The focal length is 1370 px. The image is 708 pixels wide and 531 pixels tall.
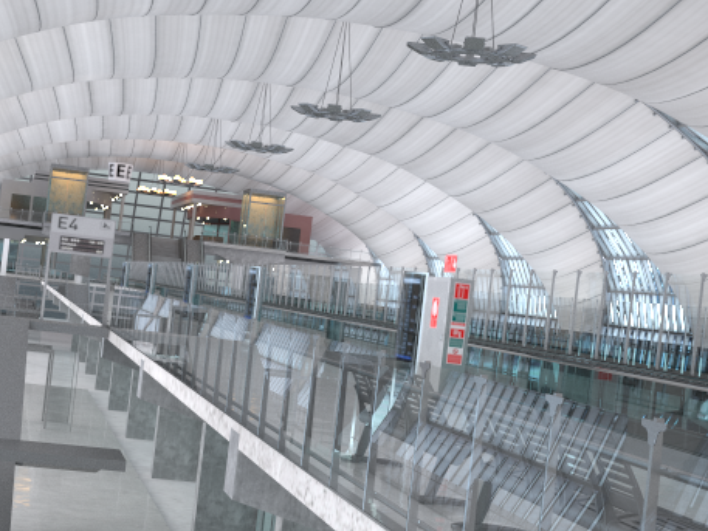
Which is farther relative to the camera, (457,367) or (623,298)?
(623,298)

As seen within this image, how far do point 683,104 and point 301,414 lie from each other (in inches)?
1816

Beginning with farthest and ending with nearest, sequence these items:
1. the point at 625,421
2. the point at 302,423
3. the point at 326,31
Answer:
the point at 326,31 → the point at 302,423 → the point at 625,421

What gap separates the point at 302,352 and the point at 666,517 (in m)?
6.40

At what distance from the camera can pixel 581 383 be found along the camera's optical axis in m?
17.5

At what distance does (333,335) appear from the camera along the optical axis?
30.3 metres

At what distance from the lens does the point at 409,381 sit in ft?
27.4

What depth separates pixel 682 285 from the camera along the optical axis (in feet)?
60.7

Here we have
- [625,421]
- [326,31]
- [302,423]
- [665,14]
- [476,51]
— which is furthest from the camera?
[326,31]

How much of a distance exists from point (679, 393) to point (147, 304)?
1131cm

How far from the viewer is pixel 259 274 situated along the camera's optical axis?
33.7 metres

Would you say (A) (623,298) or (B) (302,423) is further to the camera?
(A) (623,298)

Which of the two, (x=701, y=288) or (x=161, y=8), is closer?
(x=701, y=288)

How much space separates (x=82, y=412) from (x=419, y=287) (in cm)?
4143

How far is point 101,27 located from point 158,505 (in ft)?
98.0

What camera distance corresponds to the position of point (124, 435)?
53579 mm

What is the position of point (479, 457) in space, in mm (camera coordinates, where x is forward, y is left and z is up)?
(7057, -630, -975)

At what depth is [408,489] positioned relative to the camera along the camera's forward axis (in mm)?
8138

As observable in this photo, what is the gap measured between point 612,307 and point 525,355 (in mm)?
1915

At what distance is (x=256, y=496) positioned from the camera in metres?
13.8

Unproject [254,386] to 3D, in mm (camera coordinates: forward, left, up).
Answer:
(13211, 959, -1165)

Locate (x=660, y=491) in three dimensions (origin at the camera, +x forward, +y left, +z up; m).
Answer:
(5.19, -1.12, -0.83)

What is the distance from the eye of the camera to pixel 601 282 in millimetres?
20898
